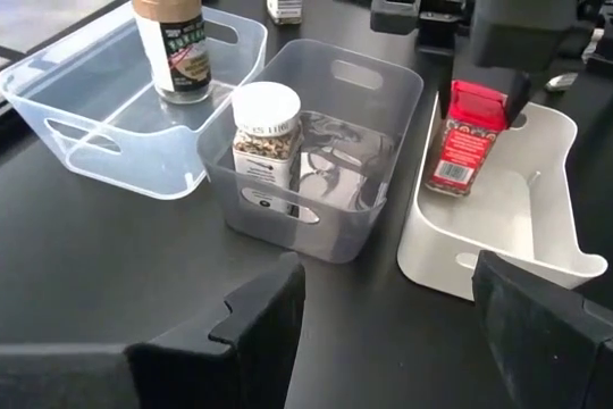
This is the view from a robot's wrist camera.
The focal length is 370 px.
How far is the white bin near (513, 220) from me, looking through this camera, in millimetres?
384
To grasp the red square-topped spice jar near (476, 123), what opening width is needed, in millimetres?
46
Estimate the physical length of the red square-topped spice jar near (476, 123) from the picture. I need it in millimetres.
102
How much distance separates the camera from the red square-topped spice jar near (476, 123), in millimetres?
295
